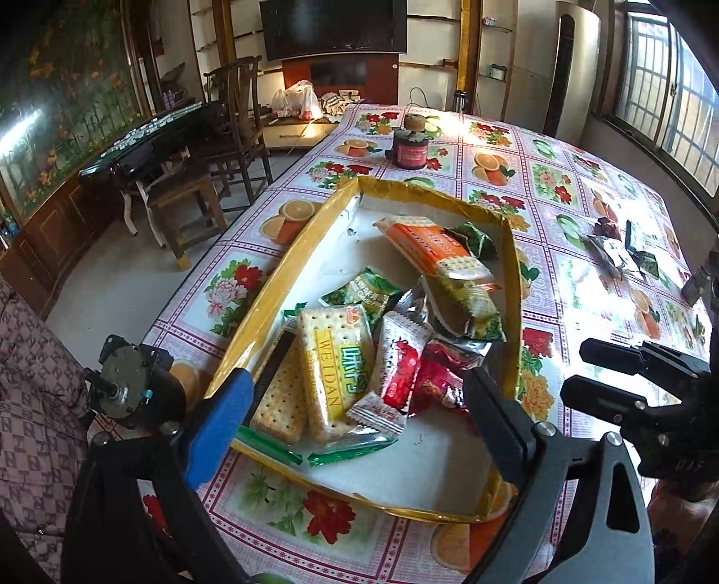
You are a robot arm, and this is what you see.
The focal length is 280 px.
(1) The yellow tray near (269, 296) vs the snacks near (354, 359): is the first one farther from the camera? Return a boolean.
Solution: true
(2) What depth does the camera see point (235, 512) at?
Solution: 12.7 cm.
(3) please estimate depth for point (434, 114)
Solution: Maybe 49.2 cm.
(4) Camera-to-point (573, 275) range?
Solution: It's about 25.9 cm away.
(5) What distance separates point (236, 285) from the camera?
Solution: That's 25.2 cm.
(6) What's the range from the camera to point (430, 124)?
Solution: About 48.0 cm.
